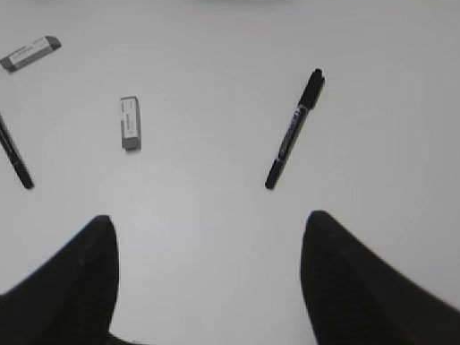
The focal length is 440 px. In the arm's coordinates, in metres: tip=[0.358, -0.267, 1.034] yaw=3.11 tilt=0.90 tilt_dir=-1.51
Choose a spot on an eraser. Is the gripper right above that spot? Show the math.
Eraser: pixel (129, 103)
Where the gripper would land: (241, 331)
Error right in the picture ≈ -0.101 m
Error up in the picture ≈ 0.209 m
Picture right, in the arm's axes = (cos(yaw), sin(yaw)) = (cos(3.11), sin(3.11)) = (-1.000, 0.032)
Picture up, in the arm's axes = (-sin(yaw), cos(yaw)) = (-0.032, -1.000)
Move = error right * picture right + error up * picture up = -0.101 * (-1.000, 0.032) + 0.209 * (-0.032, -1.000) = (0.094, -0.212) m
New position = tip + move = (0.358, -0.267) + (0.094, -0.212) = (0.452, -0.479) m
Length of the move = sqrt(0.094^2 + (-0.212)^2) = 0.232 m
Lined up (within 0.02 m)? 0.232 >= 0.02, so no
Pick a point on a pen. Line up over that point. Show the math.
Pen: pixel (316, 82)
Where the gripper would land: (241, 331)
Error right in the picture ≈ 0.082 m
Error up in the picture ≈ 0.221 m
Picture right, in the arm's axes = (cos(yaw), sin(yaw)) = (cos(3.11), sin(3.11)) = (-1.000, 0.032)
Picture up, in the arm's axes = (-sin(yaw), cos(yaw)) = (-0.032, -1.000)
Move = error right * picture right + error up * picture up = 0.082 * (-1.000, 0.032) + 0.221 * (-0.032, -1.000) = (-0.089, -0.218) m
New position = tip + move = (0.358, -0.267) + (-0.089, -0.218) = (0.269, -0.485) m
Length of the move = sqrt((-0.089)^2 + (-0.218)^2) = 0.235 m
Lined up before the move (within 0.02 m)? 0.235 >= 0.02, so no
